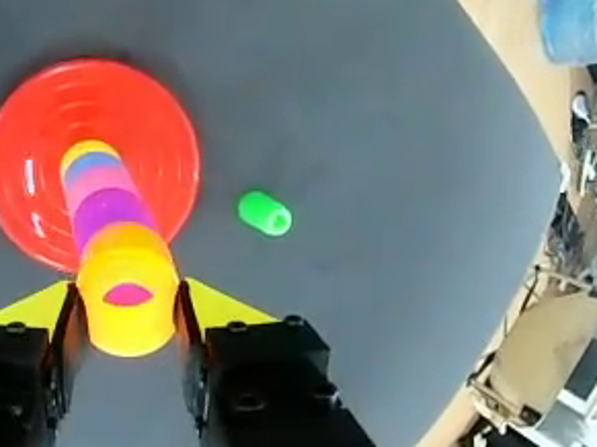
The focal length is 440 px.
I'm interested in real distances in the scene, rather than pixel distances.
From the spot at pixel x=138, y=154 to the spot at pixel x=442, y=31 it is 0.367 meters.
From the spot at pixel x=134, y=261 to the spot at pixel x=60, y=171 it is 0.221 meters.
From the spot at pixel x=60, y=191 to the spot at pixel x=1, y=5 it is 0.158 meters.
The spot at pixel x=1, y=5 and the spot at pixel x=442, y=31 differ in depth, and the closer of them is the spot at pixel x=1, y=5.
Relative to the camera, the spot at pixel x=138, y=154 sits at a depth of 0.303 meters.
The image puts the spot at pixel x=464, y=296 at a depth of 0.583 meters.
Relative to the camera, the spot at pixel x=134, y=261 sits at a depth of 0.105 meters.
In this image, the depth of the spot at pixel x=60, y=171 is roughly 0.278 meters.
